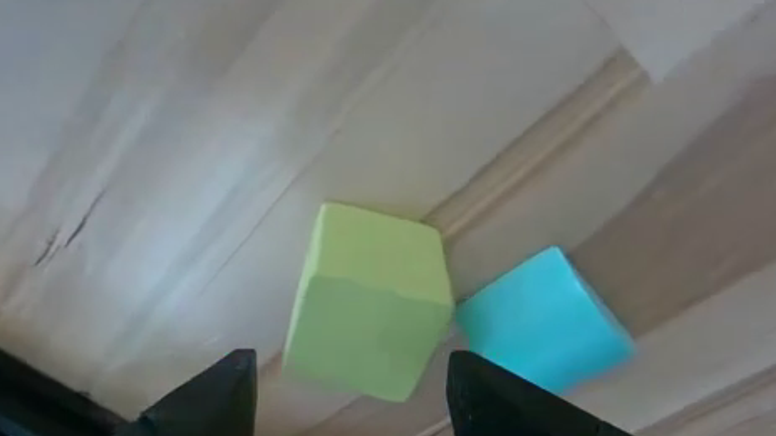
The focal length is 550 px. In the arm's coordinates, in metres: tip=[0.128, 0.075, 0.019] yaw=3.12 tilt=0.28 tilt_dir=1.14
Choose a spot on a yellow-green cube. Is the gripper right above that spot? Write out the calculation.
Yellow-green cube: pixel (367, 302)
Spot straight below the gripper: (362, 366)
Offset right in the picture ≈ 0.000 m
Offset up in the picture ≈ 0.016 m
Picture right, in the arm's axes = (cos(yaw), sin(yaw)) = (cos(3.12), sin(3.12)) = (-1.000, 0.022)
Picture up, in the arm's axes = (-sin(yaw), cos(yaw)) = (-0.022, -1.000)
Move = offset right * picture right + offset up * picture up = 0.000 * (-1.000, 0.022) + 0.016 * (-0.022, -1.000) = (0.000, -0.016) m
Goal = tip + move = (0.128, 0.075) + (0.000, -0.016) = (0.128, 0.059) m
Length of the move = sqrt(0.000^2 + (-0.016)^2) = 0.016 m
Lined up (within 0.02 m)? 0.016 < 0.02, so yes
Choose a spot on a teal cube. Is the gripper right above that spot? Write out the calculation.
Teal cube: pixel (547, 317)
Spot straight below the gripper: (362, 366)
Offset right in the picture ≈ 0.041 m
Offset up in the picture ≈ 0.001 m
Picture right, in the arm's axes = (cos(yaw), sin(yaw)) = (cos(3.12), sin(3.12)) = (-1.000, 0.022)
Picture up, in the arm's axes = (-sin(yaw), cos(yaw)) = (-0.022, -1.000)
Move = offset right * picture right + offset up * picture up = 0.041 * (-1.000, 0.022) + 0.001 * (-0.022, -1.000) = (-0.041, 0.000) m
Goal = tip + move = (0.128, 0.075) + (-0.041, 0.000) = (0.087, 0.075) m
Length of the move = sqrt((-0.041)^2 + 0.000^2) = 0.041 m
Lined up (within 0.02 m)? 0.041 >= 0.02, so no
